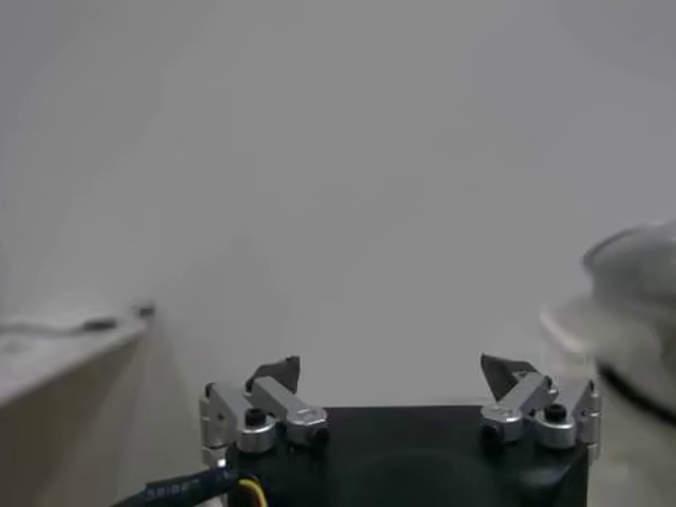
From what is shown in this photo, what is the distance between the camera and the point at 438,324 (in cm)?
58.9

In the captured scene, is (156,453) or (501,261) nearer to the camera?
(501,261)

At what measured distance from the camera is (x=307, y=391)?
2.020 ft

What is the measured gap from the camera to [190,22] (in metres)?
0.579

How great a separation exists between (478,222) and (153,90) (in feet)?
1.473

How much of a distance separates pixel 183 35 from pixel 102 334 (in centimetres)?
40.0

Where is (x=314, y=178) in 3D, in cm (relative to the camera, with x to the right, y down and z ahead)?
(-2.9, -9.6, 58.6)

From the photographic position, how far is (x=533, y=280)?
570 mm

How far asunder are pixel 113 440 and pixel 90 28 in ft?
1.801

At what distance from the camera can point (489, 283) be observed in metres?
0.577

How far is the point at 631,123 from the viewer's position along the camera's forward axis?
1.751 ft

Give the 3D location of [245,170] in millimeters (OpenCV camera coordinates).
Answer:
(-118, -107, 593)

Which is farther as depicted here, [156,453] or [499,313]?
[156,453]

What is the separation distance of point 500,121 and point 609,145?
14.0 centimetres

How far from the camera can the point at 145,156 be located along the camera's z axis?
605 millimetres

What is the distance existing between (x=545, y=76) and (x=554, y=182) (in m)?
0.129

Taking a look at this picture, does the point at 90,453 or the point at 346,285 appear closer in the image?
the point at 346,285

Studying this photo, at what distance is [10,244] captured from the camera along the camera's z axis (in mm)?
637

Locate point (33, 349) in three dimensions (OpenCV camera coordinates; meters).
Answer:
(-0.384, 0.121, 0.594)

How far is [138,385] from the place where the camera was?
63.7 centimetres

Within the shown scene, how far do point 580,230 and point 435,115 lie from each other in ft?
0.773
